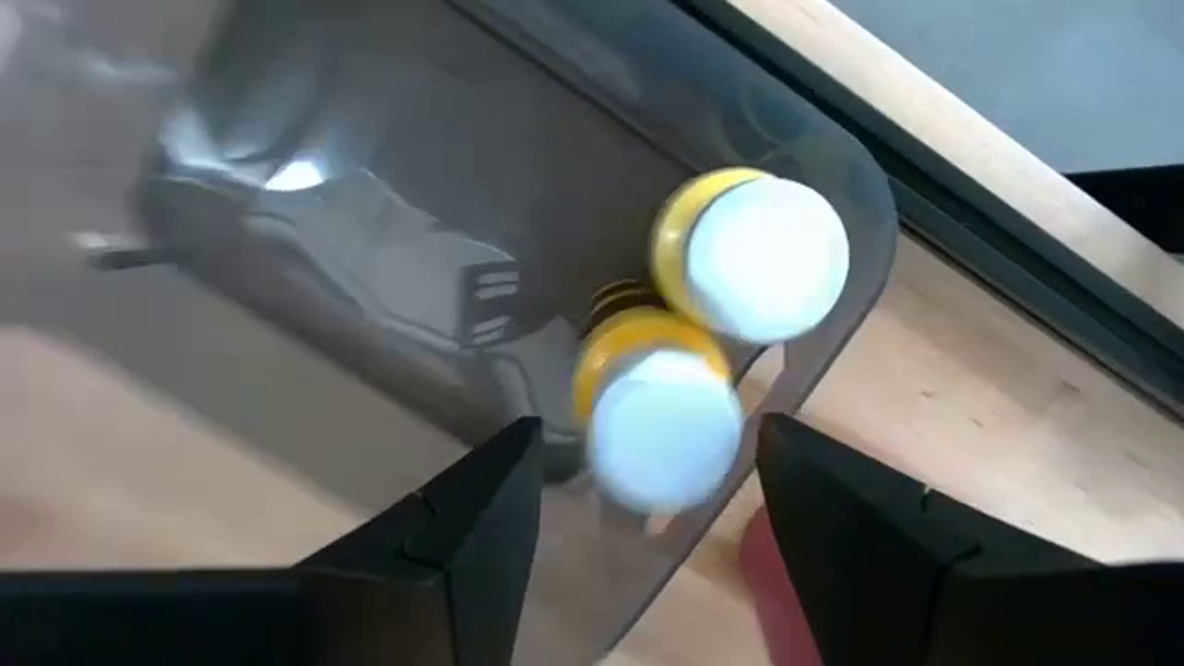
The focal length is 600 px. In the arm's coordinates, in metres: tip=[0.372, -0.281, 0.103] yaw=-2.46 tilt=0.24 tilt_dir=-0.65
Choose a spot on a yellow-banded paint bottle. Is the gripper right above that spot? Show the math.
Yellow-banded paint bottle: pixel (659, 415)
Spot straight below the gripper: (662, 435)
Error right in the picture ≈ 0.000 m
Error up in the picture ≈ 0.004 m
Picture right, in the arm's axes = (cos(yaw), sin(yaw)) = (cos(-2.46), sin(-2.46)) = (-0.777, -0.630)
Picture up, in the arm's axes = (-sin(yaw), cos(yaw)) = (0.630, -0.777)
Move = error right * picture right + error up * picture up = 0.000 * (-0.777, -0.630) + 0.004 * (0.630, -0.777) = (0.003, -0.003) m
Target = tip + move = (0.372, -0.281) + (0.003, -0.003) = (0.375, -0.284) m
Length of the move = sqrt(0.003^2 + (-0.003)^2) = 0.004 m
Lined up (within 0.02 m)? 0.004 < 0.02, so yes
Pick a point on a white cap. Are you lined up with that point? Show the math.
White cap: pixel (766, 246)
Spot straight below the gripper: (662, 435)
Error right in the picture ≈ 0.016 m
Error up in the picture ≈ 0.033 m
Picture right, in the arm's axes = (cos(yaw), sin(yaw)) = (cos(-2.46), sin(-2.46)) = (-0.777, -0.630)
Picture up, in the arm's axes = (-sin(yaw), cos(yaw)) = (0.630, -0.777)
Move = error right * picture right + error up * picture up = 0.016 * (-0.777, -0.630) + 0.033 * (0.630, -0.777) = (0.008, -0.036) m
Target = tip + move = (0.372, -0.281) + (0.008, -0.036) = (0.380, -0.317) m
Length of the move = sqrt(0.008^2 + (-0.036)^2) = 0.037 m
Lined up (within 0.02 m)? 0.037 >= 0.02, so no
